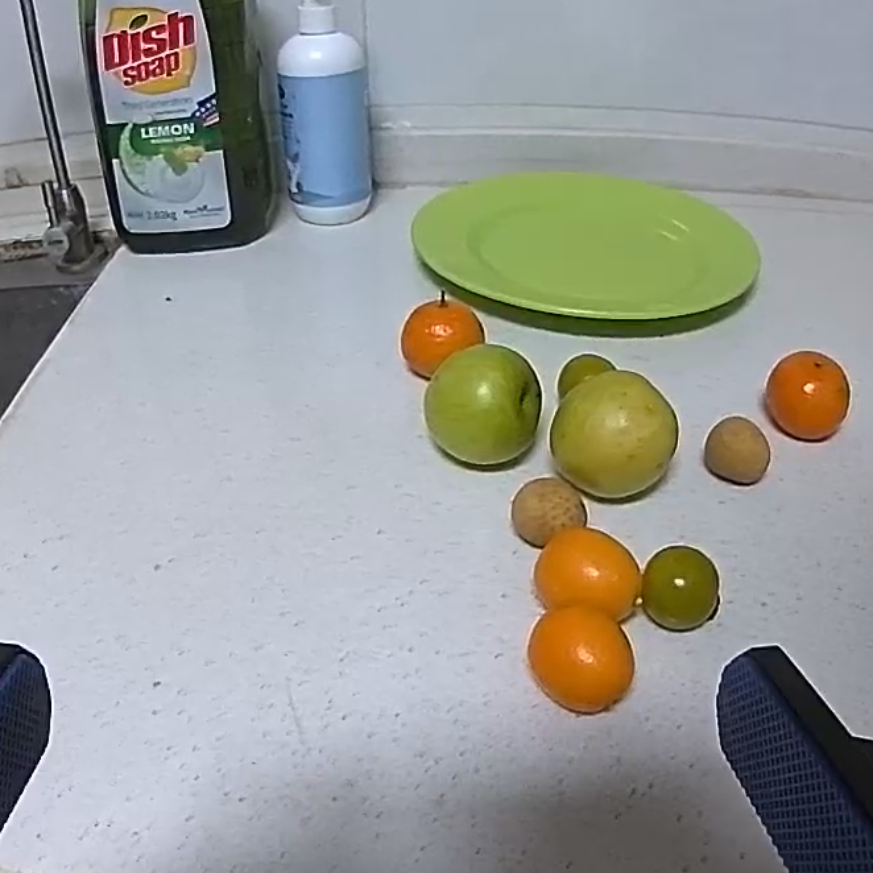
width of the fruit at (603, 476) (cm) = 5
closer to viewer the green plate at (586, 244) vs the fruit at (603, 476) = fruit
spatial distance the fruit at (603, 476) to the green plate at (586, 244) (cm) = 25
